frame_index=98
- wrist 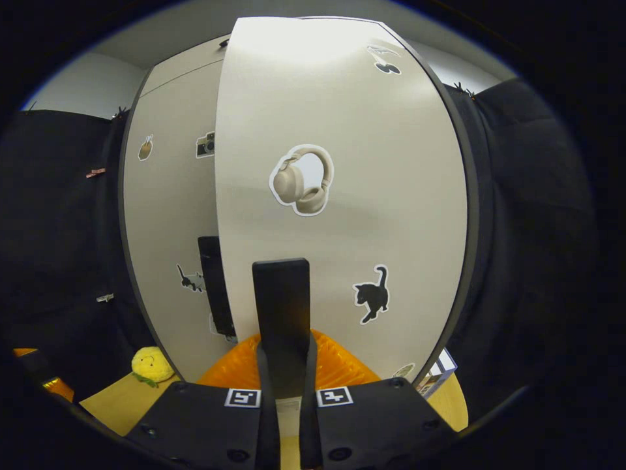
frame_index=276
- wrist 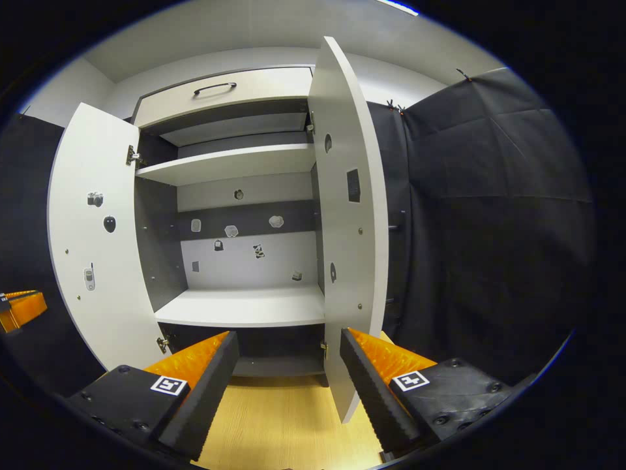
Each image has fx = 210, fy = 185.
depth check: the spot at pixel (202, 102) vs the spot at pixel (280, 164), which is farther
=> spot at pixel (280, 164)
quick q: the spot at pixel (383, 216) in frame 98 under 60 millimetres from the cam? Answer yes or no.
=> No
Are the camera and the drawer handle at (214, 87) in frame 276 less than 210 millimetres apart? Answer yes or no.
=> No
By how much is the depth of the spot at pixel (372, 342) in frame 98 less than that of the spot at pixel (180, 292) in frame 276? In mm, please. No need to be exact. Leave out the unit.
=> 463
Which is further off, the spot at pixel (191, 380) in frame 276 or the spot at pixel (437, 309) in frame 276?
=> spot at pixel (437, 309) in frame 276
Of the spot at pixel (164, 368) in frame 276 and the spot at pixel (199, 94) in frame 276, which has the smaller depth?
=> spot at pixel (164, 368) in frame 276
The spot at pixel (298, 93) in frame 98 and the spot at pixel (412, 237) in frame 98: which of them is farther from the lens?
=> spot at pixel (412, 237) in frame 98
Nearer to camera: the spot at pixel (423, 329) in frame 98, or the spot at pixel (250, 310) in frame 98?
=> spot at pixel (250, 310) in frame 98
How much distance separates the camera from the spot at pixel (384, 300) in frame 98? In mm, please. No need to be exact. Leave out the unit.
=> 137
